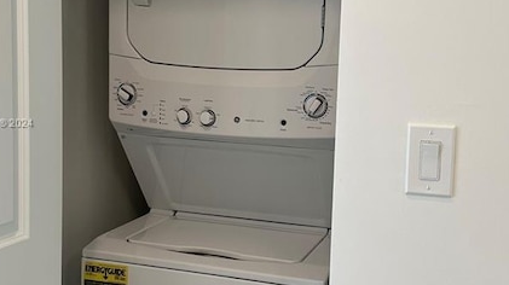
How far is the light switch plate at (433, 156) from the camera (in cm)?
125.3
